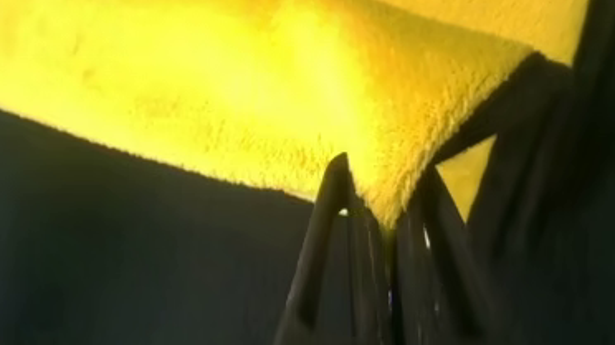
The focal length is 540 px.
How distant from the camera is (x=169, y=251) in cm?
26.8

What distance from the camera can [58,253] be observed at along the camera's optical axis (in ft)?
1.02

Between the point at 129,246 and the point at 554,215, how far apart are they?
0.21 meters

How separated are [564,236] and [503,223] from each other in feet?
0.07

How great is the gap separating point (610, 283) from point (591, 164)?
0.133 feet

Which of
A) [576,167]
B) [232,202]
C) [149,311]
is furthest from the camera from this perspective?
[149,311]

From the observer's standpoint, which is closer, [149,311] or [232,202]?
[232,202]

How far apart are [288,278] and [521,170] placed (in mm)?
110

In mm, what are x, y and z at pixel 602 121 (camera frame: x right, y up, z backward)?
(92, 16, -163)

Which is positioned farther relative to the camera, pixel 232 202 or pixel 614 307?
pixel 232 202

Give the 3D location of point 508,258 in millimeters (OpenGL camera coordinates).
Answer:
(71, -30, -185)

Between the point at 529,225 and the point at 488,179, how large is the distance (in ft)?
0.07

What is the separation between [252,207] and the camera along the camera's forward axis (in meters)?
0.24

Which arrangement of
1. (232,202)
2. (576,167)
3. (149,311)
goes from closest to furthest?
(576,167) < (232,202) < (149,311)

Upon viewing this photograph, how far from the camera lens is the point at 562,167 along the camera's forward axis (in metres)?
0.17

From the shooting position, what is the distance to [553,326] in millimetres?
182

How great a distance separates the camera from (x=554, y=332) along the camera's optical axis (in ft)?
0.60

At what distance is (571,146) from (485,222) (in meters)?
0.04

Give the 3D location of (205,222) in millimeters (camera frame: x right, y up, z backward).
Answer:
(-47, -23, -253)

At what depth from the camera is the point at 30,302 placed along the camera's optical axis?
1.092 feet

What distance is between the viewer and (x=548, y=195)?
0.574 ft

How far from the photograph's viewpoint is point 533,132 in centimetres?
17.3
